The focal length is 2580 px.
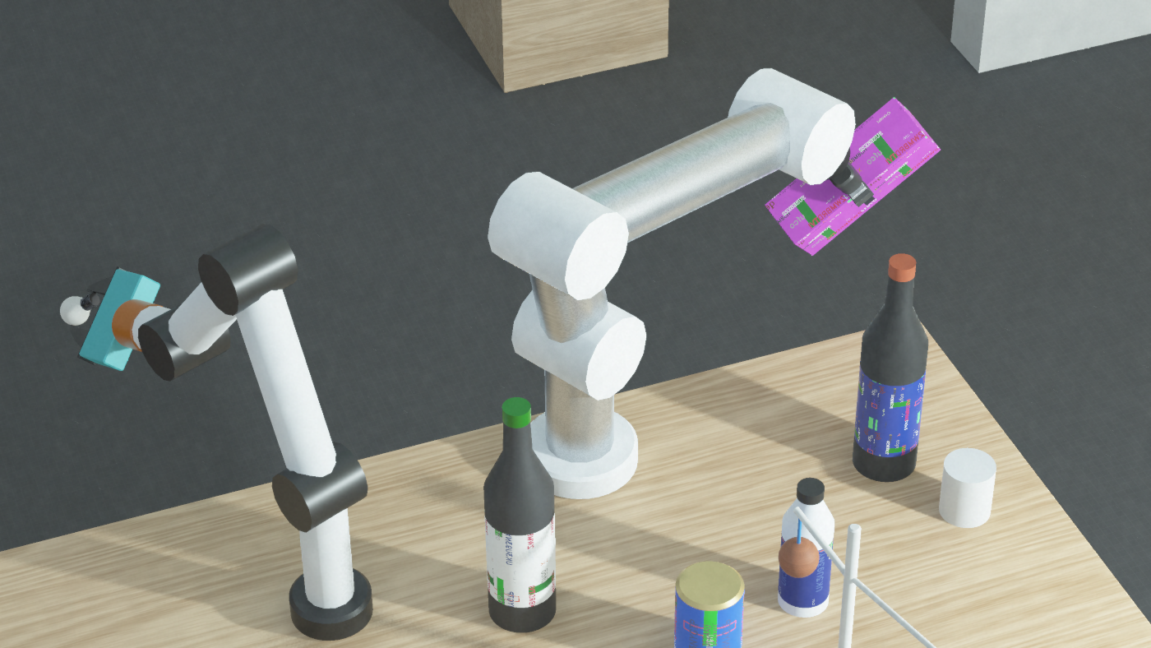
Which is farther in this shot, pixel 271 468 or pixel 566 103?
pixel 566 103

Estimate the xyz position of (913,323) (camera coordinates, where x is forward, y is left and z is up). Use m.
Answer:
(2.919, -0.383, 0.000)

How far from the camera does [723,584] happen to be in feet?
9.06

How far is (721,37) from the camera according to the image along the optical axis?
16.743 feet

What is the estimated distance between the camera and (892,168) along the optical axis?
10.685 feet

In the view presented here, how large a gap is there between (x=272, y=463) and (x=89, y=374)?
15.62 inches

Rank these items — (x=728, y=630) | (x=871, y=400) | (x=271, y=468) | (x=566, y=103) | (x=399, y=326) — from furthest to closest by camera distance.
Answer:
(x=566, y=103), (x=399, y=326), (x=271, y=468), (x=871, y=400), (x=728, y=630)

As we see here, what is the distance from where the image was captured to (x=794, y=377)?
3.19m

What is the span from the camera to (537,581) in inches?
110.82

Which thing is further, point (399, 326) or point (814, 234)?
point (399, 326)

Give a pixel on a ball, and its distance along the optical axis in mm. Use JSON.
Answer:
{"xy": [798, 557], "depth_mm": 2671}

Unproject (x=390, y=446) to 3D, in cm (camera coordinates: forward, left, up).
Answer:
(418.1, 30.1, -19.9)

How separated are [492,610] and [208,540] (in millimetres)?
356

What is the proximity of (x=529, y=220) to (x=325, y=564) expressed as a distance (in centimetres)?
43.4

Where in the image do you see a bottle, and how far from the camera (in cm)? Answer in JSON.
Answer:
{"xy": [520, 529], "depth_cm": 275.8}

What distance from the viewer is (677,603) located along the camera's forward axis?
9.068ft

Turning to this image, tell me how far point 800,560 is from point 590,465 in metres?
0.42

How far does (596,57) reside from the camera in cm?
498.4

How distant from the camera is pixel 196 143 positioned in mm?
4839
